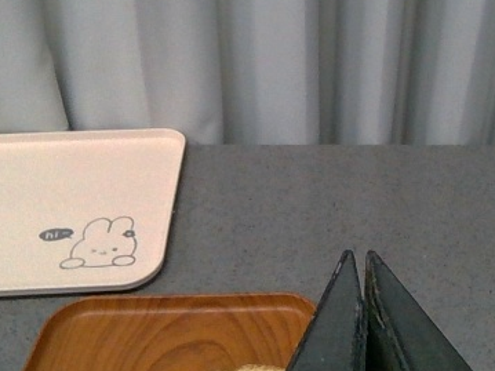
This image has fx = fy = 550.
**Should you shift left or right to be lined up with the orange tray seen at (110, 362)?**
left

**What's the approach-axis offset to the orange tray seen at (110, 362) from the fingertips?**
around 0.195m

